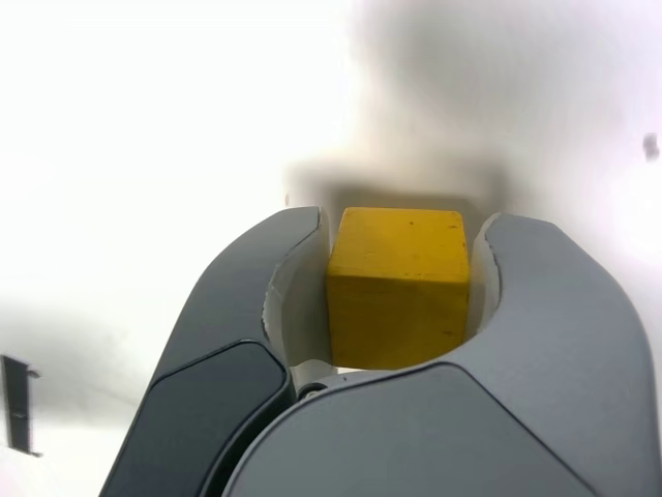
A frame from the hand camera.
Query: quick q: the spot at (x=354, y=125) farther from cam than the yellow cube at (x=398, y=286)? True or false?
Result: true
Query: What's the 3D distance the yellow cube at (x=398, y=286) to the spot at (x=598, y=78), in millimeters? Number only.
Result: 101
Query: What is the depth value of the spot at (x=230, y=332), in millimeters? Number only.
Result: 77
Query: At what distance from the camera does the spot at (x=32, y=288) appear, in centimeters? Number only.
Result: 23.9
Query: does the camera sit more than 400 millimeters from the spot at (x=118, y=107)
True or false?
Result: false
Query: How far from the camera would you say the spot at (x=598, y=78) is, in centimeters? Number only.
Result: 13.4
